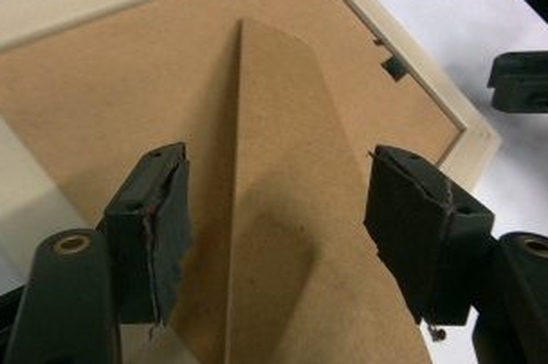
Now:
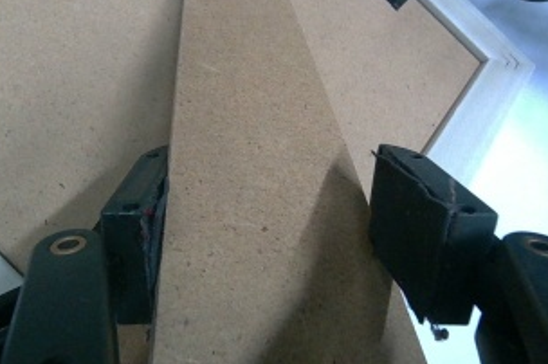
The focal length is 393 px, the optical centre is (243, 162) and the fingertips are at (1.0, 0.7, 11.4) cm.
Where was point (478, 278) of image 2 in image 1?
[475, 279]
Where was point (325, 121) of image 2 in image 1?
[346, 157]
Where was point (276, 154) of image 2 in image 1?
[310, 178]
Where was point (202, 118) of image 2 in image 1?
[257, 149]
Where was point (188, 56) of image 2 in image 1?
[245, 103]
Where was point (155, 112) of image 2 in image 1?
[211, 137]
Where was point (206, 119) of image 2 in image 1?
[259, 150]
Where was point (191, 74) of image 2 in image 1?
[248, 117]
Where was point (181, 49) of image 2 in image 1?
[240, 97]
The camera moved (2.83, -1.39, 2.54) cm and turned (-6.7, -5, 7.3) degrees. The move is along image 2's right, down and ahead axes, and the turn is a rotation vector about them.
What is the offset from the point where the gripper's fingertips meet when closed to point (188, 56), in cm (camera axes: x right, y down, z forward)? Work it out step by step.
In image 1: (245, 103)
Lens distortion: small
Corrected for the turn = (245, 103) rotated by (6.7, 5, -7.3) degrees = (269, 53)
Parallax in x = 269 - 188 = 81 px
Pixels from centre = 269 - 243 = 26 px
Depth = (focal length * move right - pixels from centre * move ahead) / parallax = (393 * 2.83 - 26 * 2.54) / 81 = (1112.19 - 66.04) / 81 = 1046.15 / 81 = 12.9 cm
Right of the camera = (x - centre x) * depth / focal length = (188 - 243) * 12.9 / 393 = -1.8 cm
Down from the camera = (y - centre y) * depth / focal length = (56 - 162) * 12.9 / 393 = -3.5 cm
From the fingertips = (right, down, depth) - fingertips = (-1.8, -3.5, 12.9) - (1.0, 0.7, 11.4) = (-2.8, -4.2, 1.5) cm
Between the fingers? no
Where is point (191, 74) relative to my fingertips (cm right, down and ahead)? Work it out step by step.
In image 1: (248, 117)
Lens distortion: small
Corrected for the turn = (248, 117) rotated by (6.7, 5, -7.3) degrees = (274, 67)
Parallax in x = 274 - 191 = 83 px
Pixels from centre = 274 - 243 = 31 px
Depth = (focal length * move right - pixels from centre * move ahead) / parallax = (393 * 2.83 - 31 * 2.54) / 83 = (1112.19 - 78.74) / 83 = 1033.45 / 83 = 12.5 cm
Right of the camera = (x - centre x) * depth / focal length = (191 - 243) * 12.5 / 393 = -1.7 cm
Down from the camera = (y - centre y) * depth / focal length = (74 - 162) * 12.5 / 393 = -2.8 cm
From the fingertips = (right, down, depth) - fingertips = (-1.7, -2.8, 12.5) - (1.0, 0.7, 11.4) = (-2.7, -3.5, 1.1) cm
Between the fingers? no
